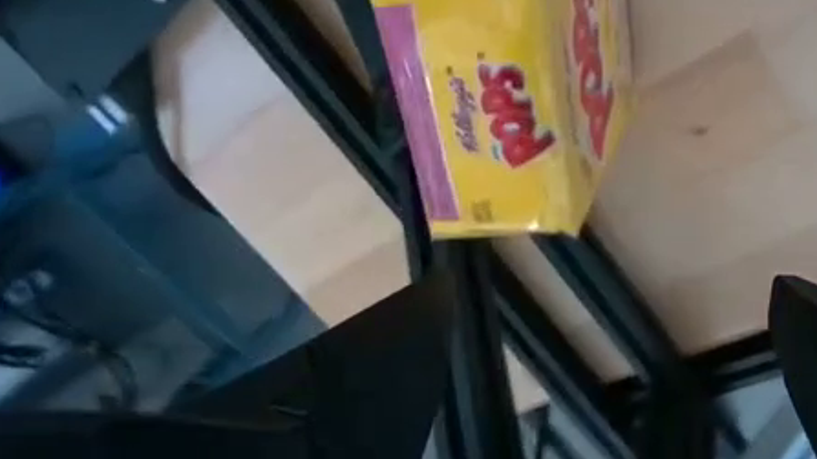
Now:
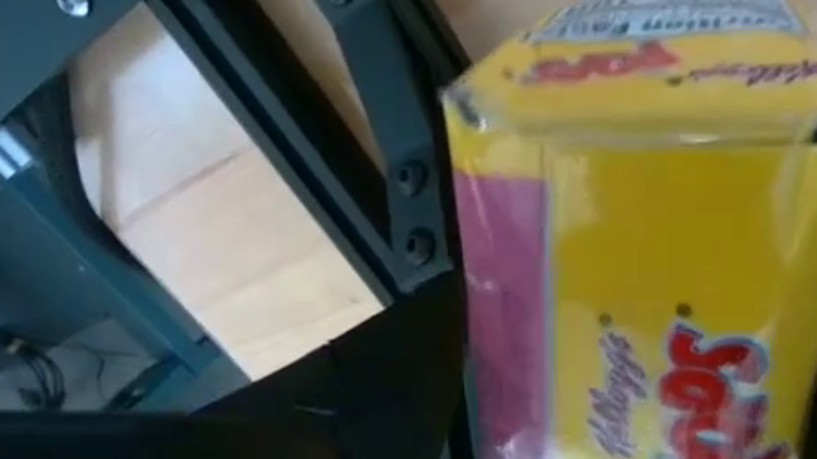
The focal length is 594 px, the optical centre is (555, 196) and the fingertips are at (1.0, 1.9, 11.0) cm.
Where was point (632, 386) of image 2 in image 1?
[469, 105]
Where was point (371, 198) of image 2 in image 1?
[368, 119]
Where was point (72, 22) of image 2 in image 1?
[153, 5]
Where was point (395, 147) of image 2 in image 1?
[375, 66]
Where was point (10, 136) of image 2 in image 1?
[110, 99]
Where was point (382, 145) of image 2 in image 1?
[367, 66]
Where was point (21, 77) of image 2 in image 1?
[119, 53]
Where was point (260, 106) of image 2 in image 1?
[286, 56]
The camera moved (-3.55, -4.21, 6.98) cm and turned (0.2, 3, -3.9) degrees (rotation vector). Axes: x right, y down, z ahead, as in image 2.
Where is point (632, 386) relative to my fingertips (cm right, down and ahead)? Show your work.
Same point in image 1: (469, 105)
Lens distortion: small
Without the rotation = (469, 105) rotated by (-0.2, -3, 3.9) degrees = (443, 100)
Parallax in y = 100 - 386 = -286 px
Pixels from centre = 100 - 196 = -96 px
Depth = (focal length · move down - pixels from centre · move ahead) / parallax = (594 · (-4.21) - (-96) · 6.98) / (-286) = (-2500.74 - (-670.08)) / (-286) = -1830.66 / (-286) = 6.4 cm
Right of the camera = (x - centre x) · depth / focal length = (632 - 555) · 6.4 / 594 = 0.8 cm
Down from the camera = (y - centre y) · depth / focal length = (386 - 196) · 6.4 / 594 = 2.0 cm
Offset = (right, down, depth) - fingertips = (0.8, 2.0, 6.4) - (1.0, 1.9, 11.0) = (-0.2, 0.1, -4.6) cm
Would closing now pinch that exact spot? maybe
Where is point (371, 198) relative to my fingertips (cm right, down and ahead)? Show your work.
Same point in image 1: (368, 119)
Lens distortion: small
Without the rotation = (368, 119) rotated by (-0.2, -3, 3.9) degrees = (339, 106)
Parallax in y = 106 - 198 = -92 px
Pixels from centre = 106 - 196 = -90 px
Depth = (focal length · move down - pixels from centre · move ahead) / parallax = (594 · (-4.21) - (-90) · 6.98) / (-92) = (-2500.74 - (-628.2)) / (-92) = -1872.54 / (-92) = 20.4 cm
Right of the camera = (x - centre x) · depth / focal length = (371 - 555) · 20.4 / 594 = -6.3 cm
Down from the camera = (y - centre y) · depth / focal length = (198 - 196) · 20.4 / 594 = 0.1 cm
Offset = (right, down, depth) - fingertips = (-6.3, 0.1, 20.4) - (1.0, 1.9, 11.0) = (-7.3, -1.8, 9.4) cm
Would closing now pinch that exact spot? no
